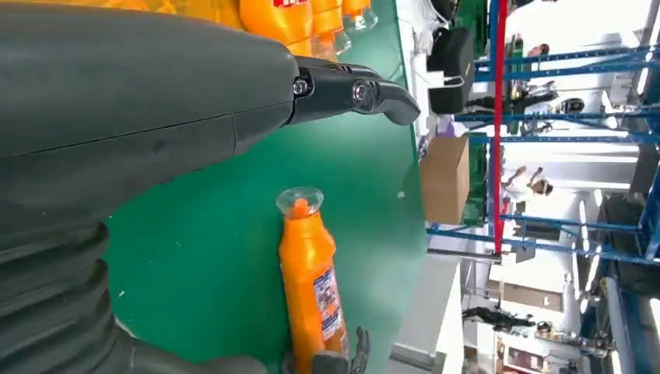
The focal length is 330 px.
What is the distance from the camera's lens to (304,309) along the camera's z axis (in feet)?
1.392

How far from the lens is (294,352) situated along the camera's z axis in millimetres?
462

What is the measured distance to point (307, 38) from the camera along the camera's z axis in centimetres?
35.8
